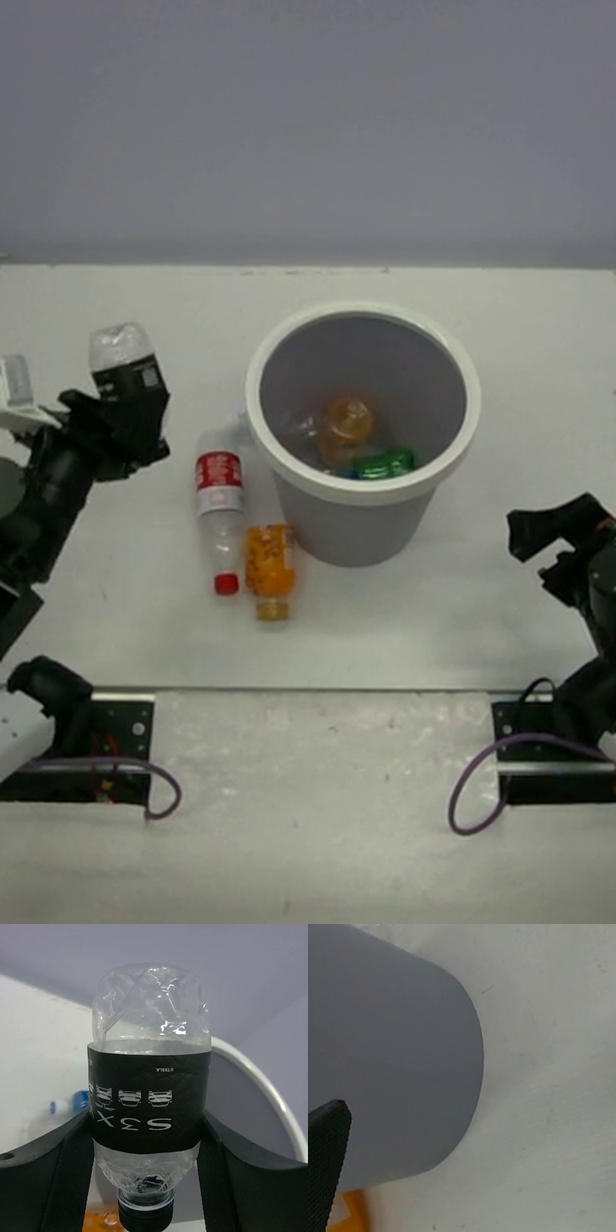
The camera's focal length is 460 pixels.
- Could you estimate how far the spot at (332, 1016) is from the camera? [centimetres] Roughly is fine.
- About 25 centimetres from the camera.
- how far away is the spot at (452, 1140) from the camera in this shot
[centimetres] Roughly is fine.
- The depth is 35 centimetres.
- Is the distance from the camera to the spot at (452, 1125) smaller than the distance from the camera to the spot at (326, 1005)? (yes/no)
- no
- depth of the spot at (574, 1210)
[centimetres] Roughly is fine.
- It's roughly 30 centimetres from the lens.
